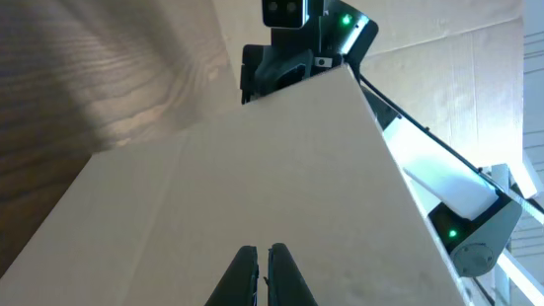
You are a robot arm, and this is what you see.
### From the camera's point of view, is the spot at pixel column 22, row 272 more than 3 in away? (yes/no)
yes

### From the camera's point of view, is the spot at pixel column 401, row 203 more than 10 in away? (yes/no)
no

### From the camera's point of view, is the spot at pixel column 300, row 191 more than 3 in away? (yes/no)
yes

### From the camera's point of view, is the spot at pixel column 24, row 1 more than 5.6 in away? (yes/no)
yes

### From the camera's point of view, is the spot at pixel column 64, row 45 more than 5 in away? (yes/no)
yes

